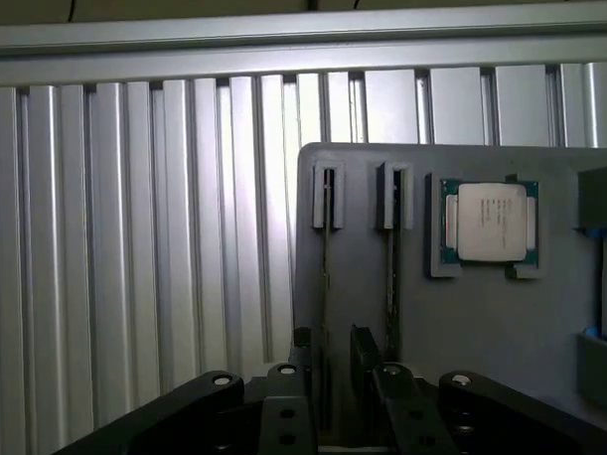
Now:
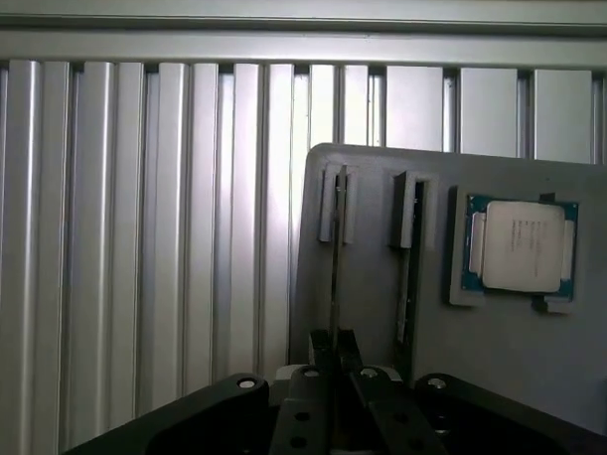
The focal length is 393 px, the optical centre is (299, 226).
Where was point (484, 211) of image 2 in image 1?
[456, 193]
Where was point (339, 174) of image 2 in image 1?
[327, 168]
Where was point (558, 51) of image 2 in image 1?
[515, 48]
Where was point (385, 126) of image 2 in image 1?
[367, 124]
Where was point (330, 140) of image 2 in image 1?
[318, 140]
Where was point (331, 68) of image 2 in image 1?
[315, 75]
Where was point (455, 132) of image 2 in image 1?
[429, 126]
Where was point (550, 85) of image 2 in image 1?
[510, 80]
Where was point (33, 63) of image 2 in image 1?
[50, 87]
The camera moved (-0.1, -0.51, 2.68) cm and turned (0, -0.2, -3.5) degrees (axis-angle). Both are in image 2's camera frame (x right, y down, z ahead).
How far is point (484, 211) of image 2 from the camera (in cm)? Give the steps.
Same point in image 1: (456, 193)
Lens distortion: small
With the camera's turn undone = (456, 193) rotated by (0, 0.2, 3.5) degrees = (459, 203)
Shift in x = 459 - 484 = -25 px
Pixels from centre = 459 - 299 = 160 px
Depth = (focal length * move right - pixels from centre * move ahead) / shift = (393 * (-0.1) - 160 * 2.68) / (-25) = (-39.3 - 428.8) / (-25) = -468.1 / (-25) = 18.7 cm
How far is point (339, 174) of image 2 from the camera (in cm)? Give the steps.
Same point in image 1: (327, 168)
Lens distortion: small
With the camera's turn undone = (327, 168) rotated by (0, 0.2, 3.5) degrees = (332, 170)
Shift in x = 332 - 339 = -7 px, too small to triangulate
Estimated depth ~ 17.7 cm
